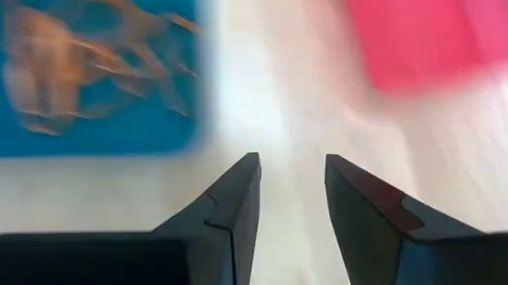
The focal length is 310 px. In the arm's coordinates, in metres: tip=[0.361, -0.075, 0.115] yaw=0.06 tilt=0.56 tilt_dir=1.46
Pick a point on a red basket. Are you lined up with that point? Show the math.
Red basket: at (435, 8)
Where the gripper would land: (261, 170)
Offset right in the picture: about 0.151 m
Offset up in the picture: about 0.139 m
Picture right, in the arm's axes = (cos(yaw), sin(yaw)) = (cos(0.06), sin(0.06)) = (0.998, 0.060)
Picture up, in the arm's axes = (-sin(yaw), cos(yaw)) = (-0.060, 0.998)
Move = offset right * picture right + offset up * picture up = 0.151 * (0.998, 0.060) + 0.139 * (-0.060, 0.998) = (0.142, 0.148) m
Target = tip + move = (0.361, -0.075) + (0.142, 0.148) = (0.503, 0.073) m
Distance to move = sqrt(0.142^2 + 0.148^2) = 0.205 m
Lined up (within 0.02 m)? 0.205 >= 0.02, so no
